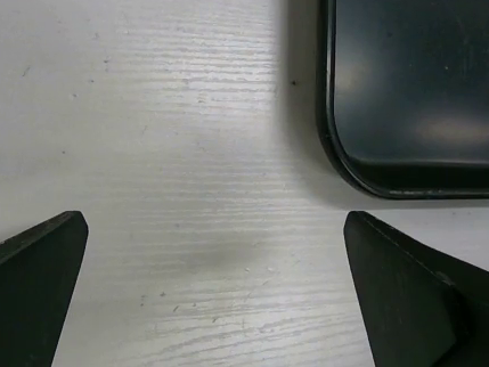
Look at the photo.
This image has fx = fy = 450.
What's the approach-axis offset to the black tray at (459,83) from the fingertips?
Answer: 9.7 cm
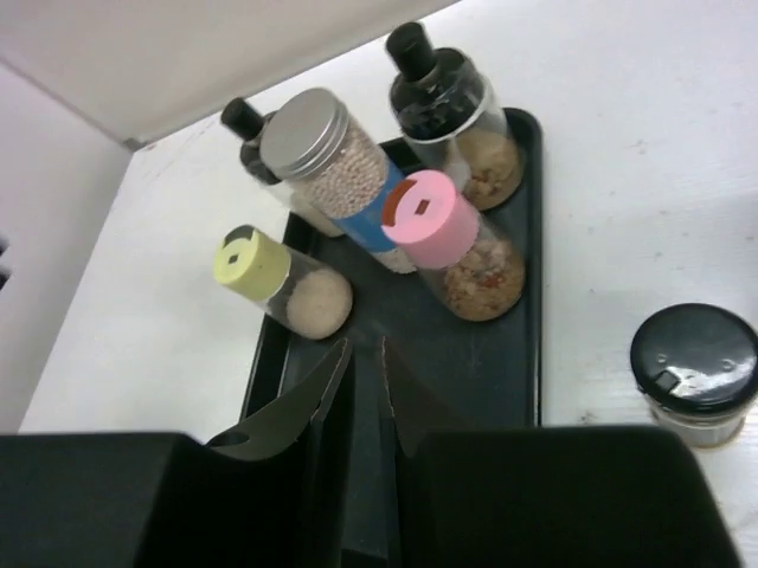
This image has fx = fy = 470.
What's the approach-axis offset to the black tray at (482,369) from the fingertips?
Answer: 7.7 cm
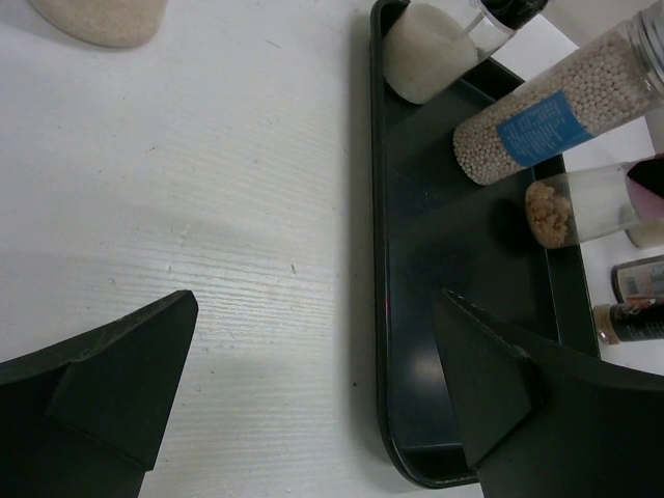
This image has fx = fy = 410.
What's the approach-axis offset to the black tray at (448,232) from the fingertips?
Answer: 12.5 cm
